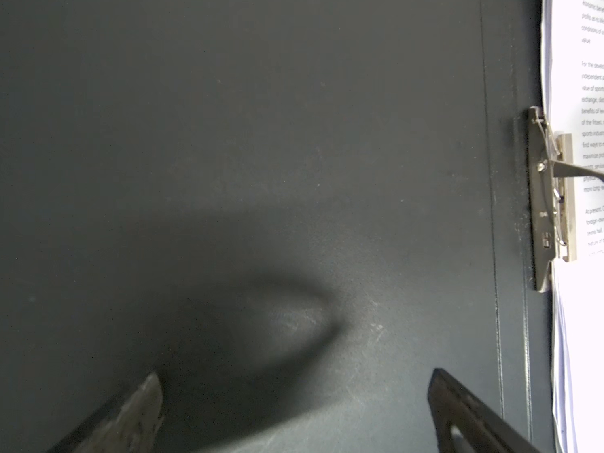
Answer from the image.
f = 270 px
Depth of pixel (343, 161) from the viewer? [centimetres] Around 11.8 centimetres
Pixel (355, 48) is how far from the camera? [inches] Around 4.7 inches
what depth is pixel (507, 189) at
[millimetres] Around 152 millimetres
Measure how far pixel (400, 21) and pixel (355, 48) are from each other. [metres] Around 0.029 metres
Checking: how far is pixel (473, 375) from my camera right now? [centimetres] Around 14.5 centimetres
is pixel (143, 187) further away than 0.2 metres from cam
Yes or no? No
